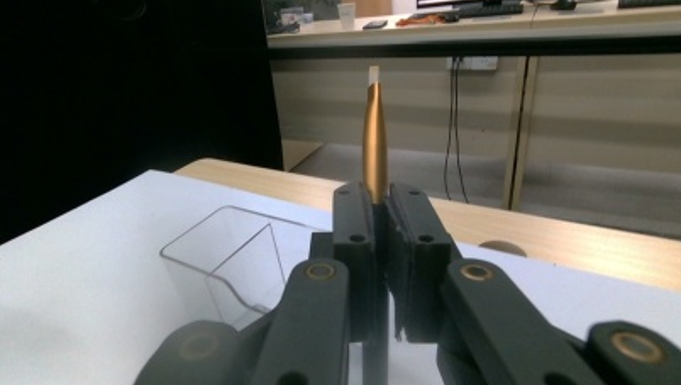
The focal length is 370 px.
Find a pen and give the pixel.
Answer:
(375,139)

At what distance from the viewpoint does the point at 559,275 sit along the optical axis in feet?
0.988

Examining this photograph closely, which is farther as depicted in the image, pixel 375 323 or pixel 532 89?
pixel 532 89

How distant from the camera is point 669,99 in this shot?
1073 mm

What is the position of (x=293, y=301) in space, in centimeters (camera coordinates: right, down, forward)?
(-0.8, 1.8, 6.3)

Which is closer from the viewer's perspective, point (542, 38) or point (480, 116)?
point (542, 38)

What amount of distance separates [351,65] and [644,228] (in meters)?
1.244

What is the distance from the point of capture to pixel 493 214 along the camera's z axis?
1.384 feet

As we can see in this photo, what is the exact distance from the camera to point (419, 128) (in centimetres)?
148.9

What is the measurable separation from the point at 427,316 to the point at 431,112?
143.3cm

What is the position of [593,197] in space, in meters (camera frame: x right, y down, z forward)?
(1.035, 0.021, 1.488)

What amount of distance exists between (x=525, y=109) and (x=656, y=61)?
360mm

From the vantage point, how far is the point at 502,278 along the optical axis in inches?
2.69

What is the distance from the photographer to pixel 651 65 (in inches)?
41.72

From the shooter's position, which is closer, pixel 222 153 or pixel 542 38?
pixel 542 38

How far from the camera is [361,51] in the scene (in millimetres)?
1071

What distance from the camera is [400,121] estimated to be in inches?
59.76

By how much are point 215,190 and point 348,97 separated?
1164mm
